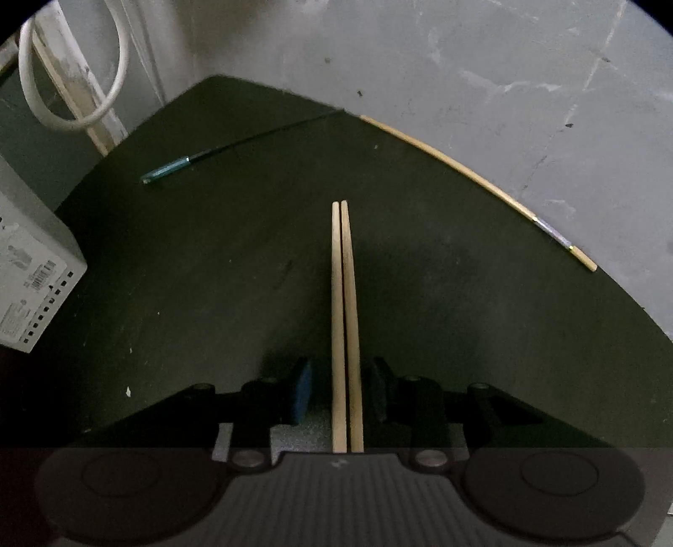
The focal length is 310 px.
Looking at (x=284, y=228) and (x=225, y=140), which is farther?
(x=225, y=140)

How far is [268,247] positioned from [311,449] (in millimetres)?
140

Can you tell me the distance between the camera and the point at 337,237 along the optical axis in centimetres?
22.1

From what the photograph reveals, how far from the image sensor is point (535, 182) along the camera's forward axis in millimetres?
193

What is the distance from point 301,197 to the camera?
0.237 meters

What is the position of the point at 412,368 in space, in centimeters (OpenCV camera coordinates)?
(4.6, 5.0, 19.1)

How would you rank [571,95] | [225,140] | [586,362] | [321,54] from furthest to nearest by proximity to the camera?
[225,140], [321,54], [586,362], [571,95]

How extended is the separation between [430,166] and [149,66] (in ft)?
1.684

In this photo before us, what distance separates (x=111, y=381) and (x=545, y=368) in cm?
32.1

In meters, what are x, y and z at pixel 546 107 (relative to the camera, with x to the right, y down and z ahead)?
(0.130, -0.115, 0.141)

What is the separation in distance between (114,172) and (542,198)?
40.3 centimetres

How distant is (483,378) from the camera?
18.9cm

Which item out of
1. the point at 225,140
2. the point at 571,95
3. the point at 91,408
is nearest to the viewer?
the point at 571,95

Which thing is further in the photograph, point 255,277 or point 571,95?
point 255,277

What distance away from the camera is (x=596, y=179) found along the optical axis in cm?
15.0

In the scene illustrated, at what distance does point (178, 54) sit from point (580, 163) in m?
0.490

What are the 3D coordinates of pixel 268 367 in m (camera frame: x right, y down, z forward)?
(-0.045, 0.049, 0.189)

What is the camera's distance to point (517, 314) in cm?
20.5

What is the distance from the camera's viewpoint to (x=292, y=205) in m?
0.234

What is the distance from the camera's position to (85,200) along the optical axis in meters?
0.236

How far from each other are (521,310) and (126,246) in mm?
320

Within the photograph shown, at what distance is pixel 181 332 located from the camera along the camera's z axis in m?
0.196
